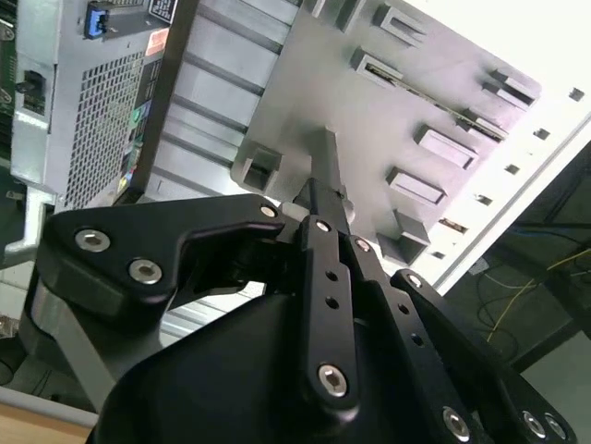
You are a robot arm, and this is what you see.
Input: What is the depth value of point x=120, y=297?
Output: roughly 6.7 cm
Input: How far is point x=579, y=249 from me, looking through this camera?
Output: roughly 133.9 cm
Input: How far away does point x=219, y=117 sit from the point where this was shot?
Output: roughly 34.4 cm
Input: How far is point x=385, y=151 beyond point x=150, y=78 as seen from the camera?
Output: roughly 5.5 cm
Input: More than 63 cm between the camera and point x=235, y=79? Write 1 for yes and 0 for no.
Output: 0
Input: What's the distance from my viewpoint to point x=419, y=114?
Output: roughly 32.7 cm
